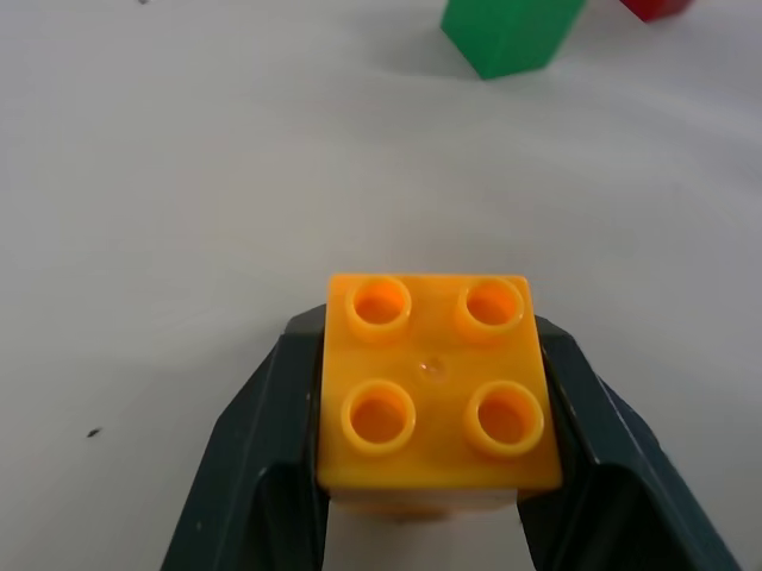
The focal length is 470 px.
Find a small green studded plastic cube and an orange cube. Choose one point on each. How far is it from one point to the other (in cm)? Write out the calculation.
Small green studded plastic cube: pixel (506, 36), depth ≈ 15.4 cm
Orange cube: pixel (437, 419), depth ≈ 6.7 cm
Gap in the image plane ≈ 10.8 cm
Depth gap = 15.4 - 6.7 = 8.7 cm
Total distance = √(gap in the image plane² + depth gap²) = √(10.8² + 8.7²) = 13.9 cm
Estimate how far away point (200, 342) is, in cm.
10.3
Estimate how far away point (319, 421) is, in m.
0.067
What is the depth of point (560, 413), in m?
0.067
